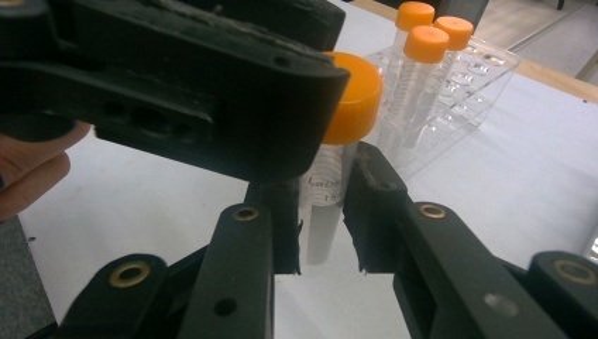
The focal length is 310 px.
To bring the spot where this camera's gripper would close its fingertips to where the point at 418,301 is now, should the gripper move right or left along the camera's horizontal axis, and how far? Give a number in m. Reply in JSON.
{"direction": "right", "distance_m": 0.019}

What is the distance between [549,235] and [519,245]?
2.8 centimetres

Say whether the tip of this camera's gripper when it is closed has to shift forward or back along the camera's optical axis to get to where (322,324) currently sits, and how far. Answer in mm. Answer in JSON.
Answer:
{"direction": "forward", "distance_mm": 61}

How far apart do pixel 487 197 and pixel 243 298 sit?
250 millimetres

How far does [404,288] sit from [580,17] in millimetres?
3546

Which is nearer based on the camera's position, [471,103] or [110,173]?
[110,173]

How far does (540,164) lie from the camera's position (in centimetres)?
26.9

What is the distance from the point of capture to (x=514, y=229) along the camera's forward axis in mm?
222

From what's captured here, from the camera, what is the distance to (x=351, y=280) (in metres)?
0.19

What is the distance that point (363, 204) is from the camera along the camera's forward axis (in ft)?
0.27

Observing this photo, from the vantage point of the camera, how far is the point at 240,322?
0.146ft

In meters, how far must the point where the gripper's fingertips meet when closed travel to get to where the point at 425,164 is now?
0.18

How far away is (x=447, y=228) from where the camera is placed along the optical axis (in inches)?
2.68

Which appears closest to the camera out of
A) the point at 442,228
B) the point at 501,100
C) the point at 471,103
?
the point at 442,228

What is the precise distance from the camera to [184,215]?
0.22m

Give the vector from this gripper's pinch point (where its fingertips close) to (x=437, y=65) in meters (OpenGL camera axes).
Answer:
(0.066, 0.064, -0.050)

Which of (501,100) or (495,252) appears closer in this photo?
(495,252)

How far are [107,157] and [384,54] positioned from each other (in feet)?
0.80

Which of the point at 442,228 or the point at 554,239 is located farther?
the point at 554,239

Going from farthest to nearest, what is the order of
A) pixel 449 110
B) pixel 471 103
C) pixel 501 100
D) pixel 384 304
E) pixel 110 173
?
1. pixel 501 100
2. pixel 471 103
3. pixel 110 173
4. pixel 449 110
5. pixel 384 304

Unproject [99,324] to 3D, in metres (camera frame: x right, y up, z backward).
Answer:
(-0.031, -0.024, -0.048)

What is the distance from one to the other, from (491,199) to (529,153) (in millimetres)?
82

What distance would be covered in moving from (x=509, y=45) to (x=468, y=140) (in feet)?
7.60

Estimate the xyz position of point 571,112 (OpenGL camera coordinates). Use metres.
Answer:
(0.294, 0.062, -0.325)

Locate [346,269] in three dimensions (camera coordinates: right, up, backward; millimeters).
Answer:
(31, -63, -196)

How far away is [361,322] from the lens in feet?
0.57

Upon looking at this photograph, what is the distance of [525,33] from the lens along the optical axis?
220.9 centimetres
